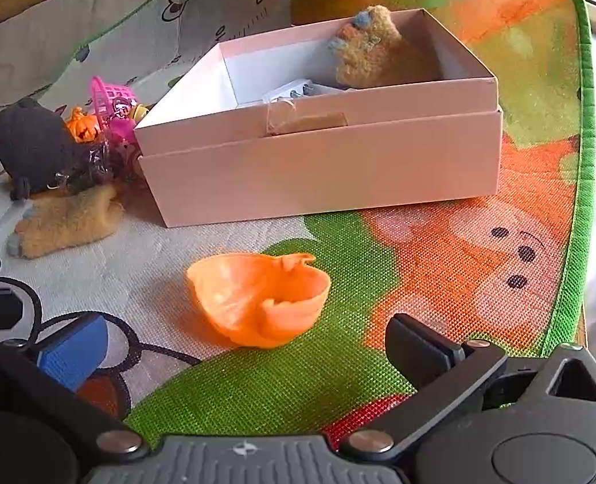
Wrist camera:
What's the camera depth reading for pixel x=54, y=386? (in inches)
I'd say 2.7 in.

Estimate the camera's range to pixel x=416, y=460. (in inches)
I'd estimate 2.1 in.

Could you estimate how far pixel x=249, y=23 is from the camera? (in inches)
Pixel x=249, y=23 sits about 22.1 in away.

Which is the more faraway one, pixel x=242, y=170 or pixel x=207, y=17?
The more distant is pixel x=207, y=17.

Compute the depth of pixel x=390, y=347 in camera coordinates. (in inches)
Approximately 5.3 in.

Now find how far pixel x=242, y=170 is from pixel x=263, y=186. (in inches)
Around 0.6 in.

